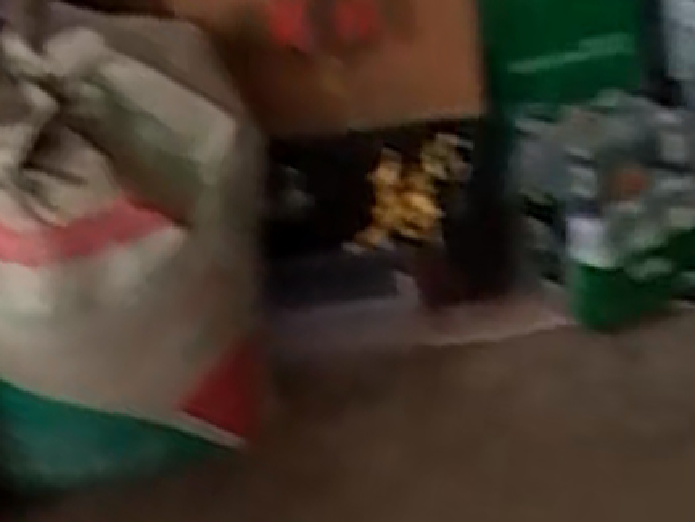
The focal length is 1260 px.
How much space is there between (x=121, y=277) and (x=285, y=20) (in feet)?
1.282

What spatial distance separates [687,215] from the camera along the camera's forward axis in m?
1.505

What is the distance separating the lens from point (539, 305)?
1562mm

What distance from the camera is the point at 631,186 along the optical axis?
54.44 inches

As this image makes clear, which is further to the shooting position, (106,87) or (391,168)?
(391,168)

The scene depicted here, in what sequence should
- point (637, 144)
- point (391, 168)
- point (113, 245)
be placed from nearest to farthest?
point (113, 245)
point (637, 144)
point (391, 168)

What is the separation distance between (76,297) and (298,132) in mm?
374

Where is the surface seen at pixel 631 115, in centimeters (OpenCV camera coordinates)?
(29.3, -15.0, 130.7)

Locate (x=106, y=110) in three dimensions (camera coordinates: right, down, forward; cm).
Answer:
(-24.0, -15.0, 125.3)

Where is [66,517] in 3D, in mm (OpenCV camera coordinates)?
(-296, 271, 1319)

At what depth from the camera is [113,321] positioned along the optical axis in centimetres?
136.4

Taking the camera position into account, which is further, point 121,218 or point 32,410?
point 32,410

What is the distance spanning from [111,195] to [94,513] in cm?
34.7

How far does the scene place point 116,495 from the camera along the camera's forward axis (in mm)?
1323

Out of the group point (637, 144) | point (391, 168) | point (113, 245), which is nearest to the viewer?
point (113, 245)

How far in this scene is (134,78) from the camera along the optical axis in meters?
1.225

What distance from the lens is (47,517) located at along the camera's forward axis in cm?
132.1

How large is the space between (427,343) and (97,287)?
1.712 feet

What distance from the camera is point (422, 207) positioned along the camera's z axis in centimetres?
154.8

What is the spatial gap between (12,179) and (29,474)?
1.107 ft

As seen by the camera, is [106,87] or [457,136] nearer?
[106,87]

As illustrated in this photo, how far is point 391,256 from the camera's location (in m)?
1.584

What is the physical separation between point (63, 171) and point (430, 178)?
1.465 feet
